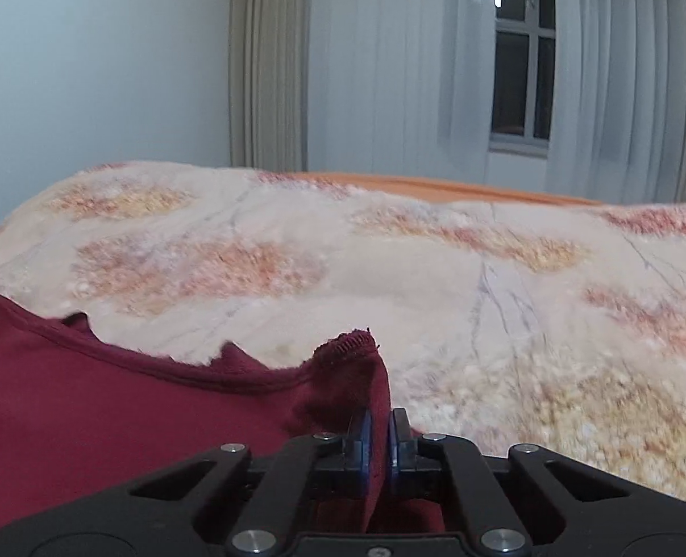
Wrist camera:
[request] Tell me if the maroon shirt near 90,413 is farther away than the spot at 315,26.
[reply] no
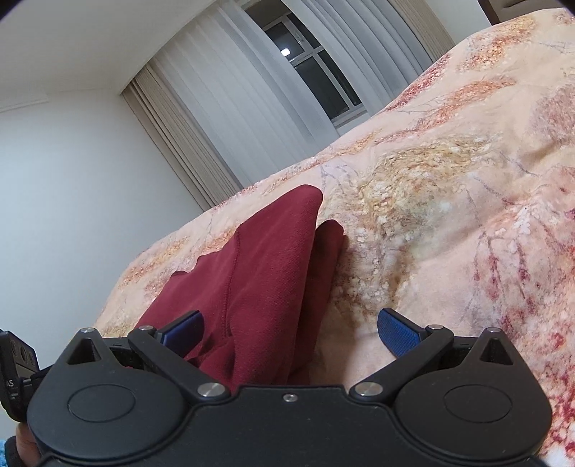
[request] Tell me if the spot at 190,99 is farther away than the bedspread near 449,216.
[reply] yes
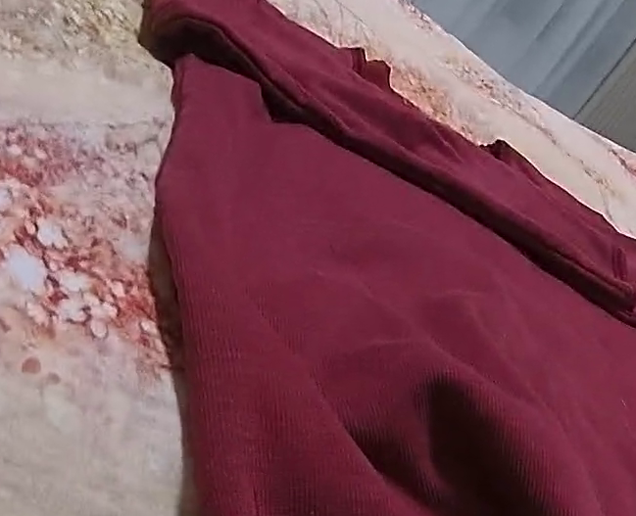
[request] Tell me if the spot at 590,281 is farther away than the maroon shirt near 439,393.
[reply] yes
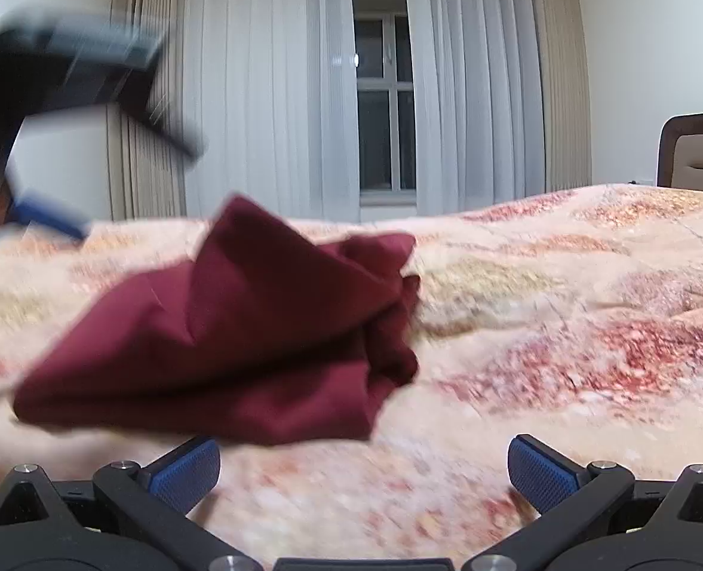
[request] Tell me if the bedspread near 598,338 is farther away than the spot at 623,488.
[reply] yes
